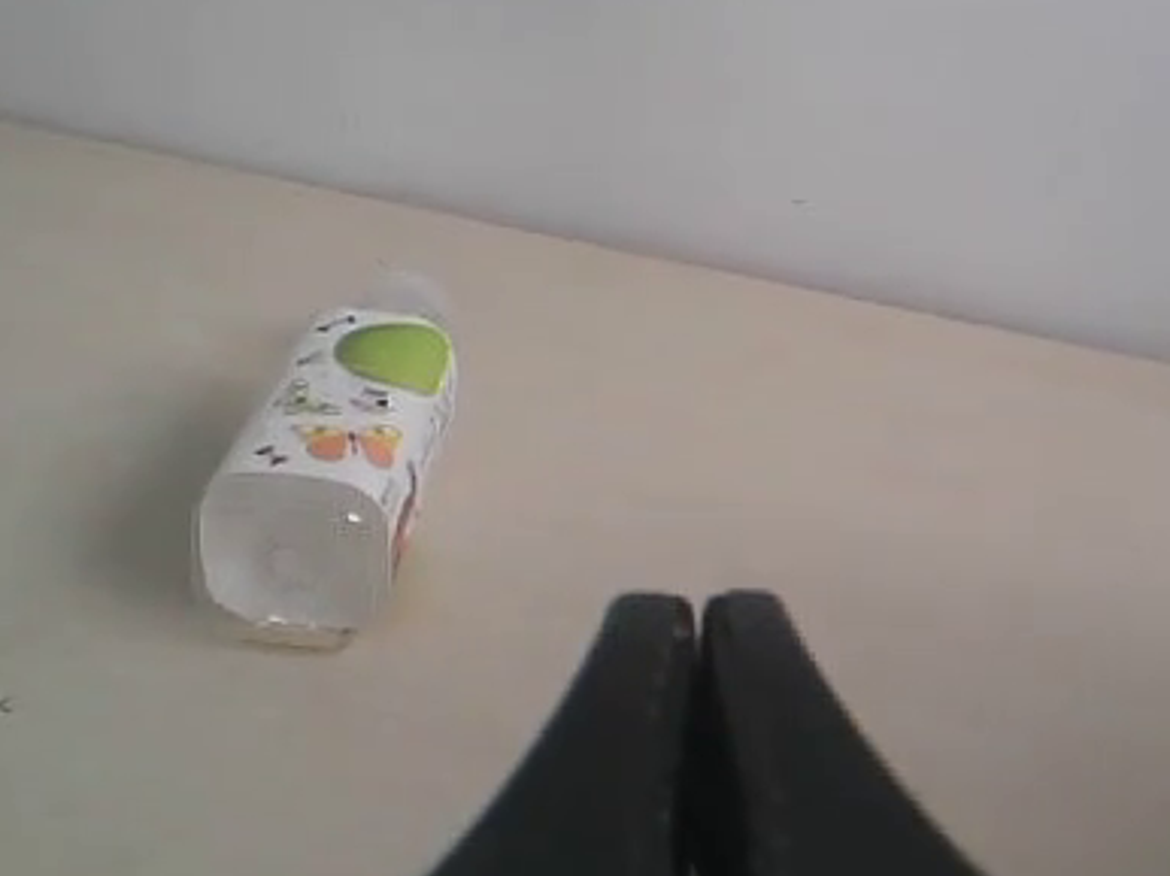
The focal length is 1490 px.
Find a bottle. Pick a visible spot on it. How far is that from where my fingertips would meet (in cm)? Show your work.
Where the fingertips would meet: at (708, 706), depth ≈ 12.0 cm
Bottle: at (307, 513), depth ≈ 47.8 cm
Ahead = object depth - fingertip depth = 47.8 - 12.0 = 35.8 cm
Right of the fingertips ≈ -12.3 cm
Down from the fingertips ≈ 3.9 cm
Total distance = √(ahead² + right² + down²) = √(35.8² + (-12.3)² + 3.9²) = 38.1 cm
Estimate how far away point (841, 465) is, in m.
0.623
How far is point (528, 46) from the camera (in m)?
0.747
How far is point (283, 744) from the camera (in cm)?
46.1
